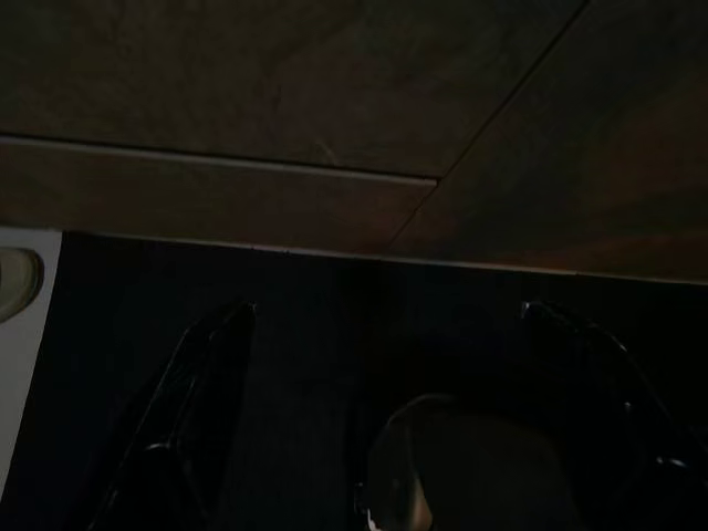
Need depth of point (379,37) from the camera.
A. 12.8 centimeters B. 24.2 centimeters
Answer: B
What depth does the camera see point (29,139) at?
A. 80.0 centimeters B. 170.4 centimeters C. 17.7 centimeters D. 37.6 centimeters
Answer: D
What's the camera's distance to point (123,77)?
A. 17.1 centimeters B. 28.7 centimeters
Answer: B
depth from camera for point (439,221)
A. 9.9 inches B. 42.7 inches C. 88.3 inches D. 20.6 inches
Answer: D
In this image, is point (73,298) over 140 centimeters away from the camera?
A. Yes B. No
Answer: B
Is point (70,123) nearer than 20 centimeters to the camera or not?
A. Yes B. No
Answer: B
